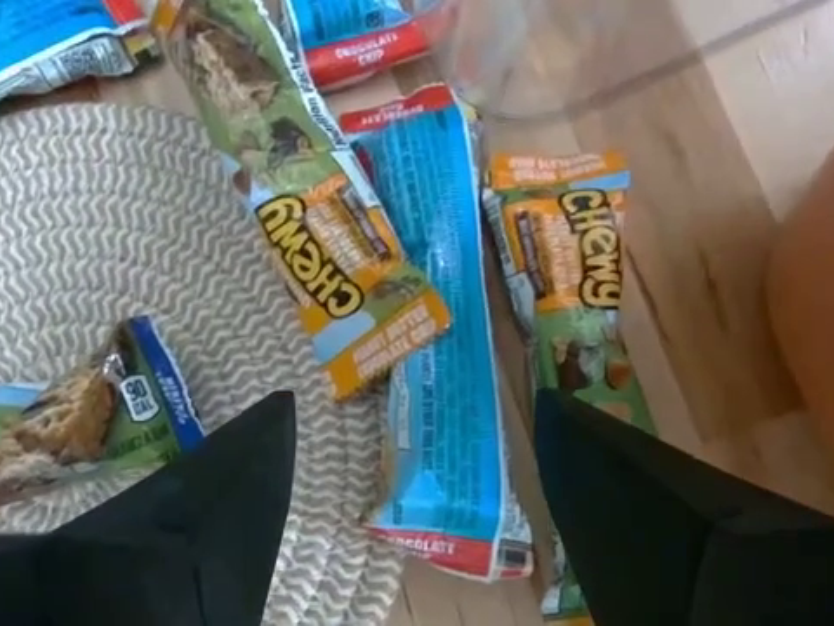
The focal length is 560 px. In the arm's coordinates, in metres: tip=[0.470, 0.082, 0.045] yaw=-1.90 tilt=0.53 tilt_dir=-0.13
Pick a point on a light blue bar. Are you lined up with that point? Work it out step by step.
Light blue bar: pixel (452, 418)
Spot straight below the gripper: (424, 408)
Offset right in the image: about 0.007 m
Offset up in the image: about -0.002 m
Image right, in the arm's axes = (cos(yaw), sin(yaw)) = (cos(-1.90), sin(-1.90)) = (-0.323, -0.946)
Image up, in the arm's axes = (-sin(yaw), cos(yaw)) = (0.946, -0.323)
Move = offset right * image right + offset up * image up = 0.007 * (-0.323, -0.946) + (-0.002) * (0.946, -0.323) = (-0.004, -0.006) m
Target = tip + move = (0.470, 0.082) + (-0.004, -0.006) = (0.466, 0.076) m
Distance to move = sqrt((-0.004)^2 + (-0.006)^2) = 0.007 m
Lined up (within 0.02 m)? 0.007 < 0.02, so yes
